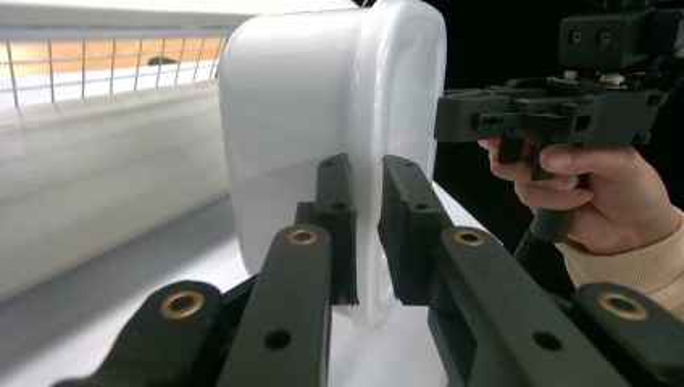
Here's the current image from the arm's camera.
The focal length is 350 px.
<question>From the camera, how far is the container at column 297, row 105, in cm? Digits only.</question>
<answer>13.8</answer>
<question>From the camera, how far is the spot at pixel column 363, row 170, in cm? Digits only.</question>
<answer>12.5</answer>
<question>From the camera, how far is the spot at pixel column 352, row 297, in cm? Digits only.</question>
<answer>8.7</answer>
<question>From the camera, how far is the spot at pixel column 189, row 349, in cm? Digits only.</question>
<answer>5.0</answer>
<question>From the camera, how far is the spot at pixel column 278, row 45, in cm? Digits only.</question>
<answer>14.1</answer>
